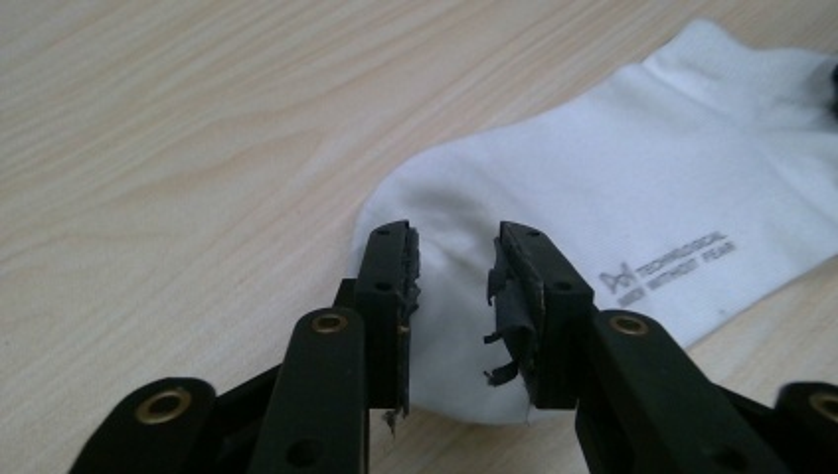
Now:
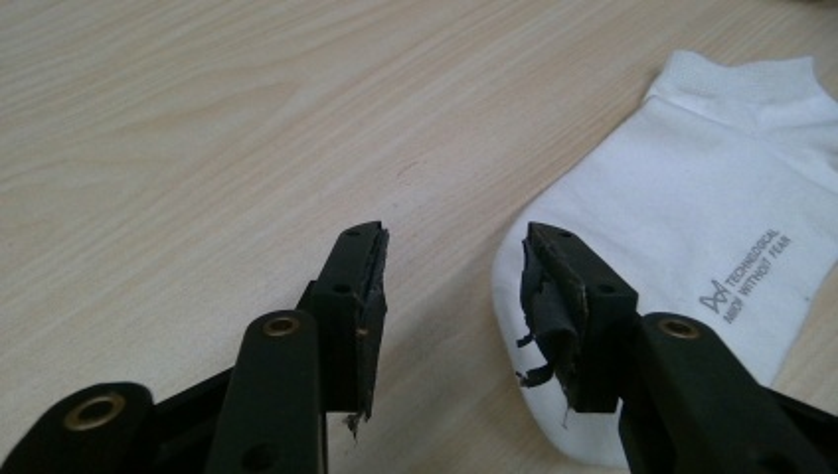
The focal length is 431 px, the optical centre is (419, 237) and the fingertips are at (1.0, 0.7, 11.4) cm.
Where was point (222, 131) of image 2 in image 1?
[238, 195]
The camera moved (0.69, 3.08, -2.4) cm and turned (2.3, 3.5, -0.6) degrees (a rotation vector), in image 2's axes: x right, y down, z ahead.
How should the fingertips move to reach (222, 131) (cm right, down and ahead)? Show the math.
In image 1: (238, 195)
Lens distortion: small
With the camera's turn undone = (238, 195) rotated by (-2.3, -3.5, 0.6) degrees = (207, 209)
Shift in y = 209 - 131 = 78 px
Pixels from centre = 209 - 237 = -28 px
Depth = (focal length · move down - pixels from centre · move ahead) / shift = (431 · 3.08 - (-28) · (-2.4)) / 78 = (1327.48 - 67.2) / 78 = 1260.28 / 78 = 16.2 cm
Right of the camera = (x - centre x) · depth / focal length = (222 - 419) · 16.2 / 431 = -7.4 cm
Down from the camera = (y - centre y) · depth / focal length = (131 - 237) · 16.2 / 431 = -4.0 cm
Offset = (right, down, depth) - fingertips = (-7.4, -4.0, 16.2) - (1.0, 0.7, 11.4) = (-8.4, -4.7, 4.8) cm
Would the fingertips close on that exact spot? no
